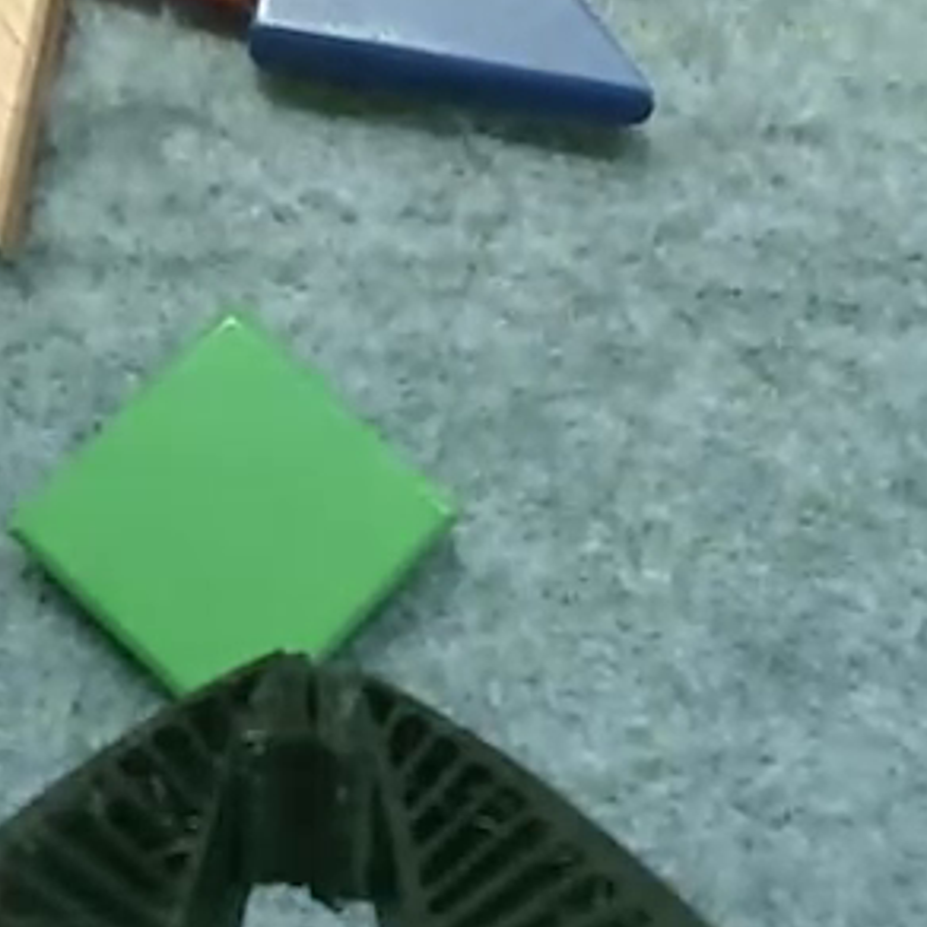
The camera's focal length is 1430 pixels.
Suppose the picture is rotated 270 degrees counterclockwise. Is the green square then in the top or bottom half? top
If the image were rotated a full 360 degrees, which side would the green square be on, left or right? left
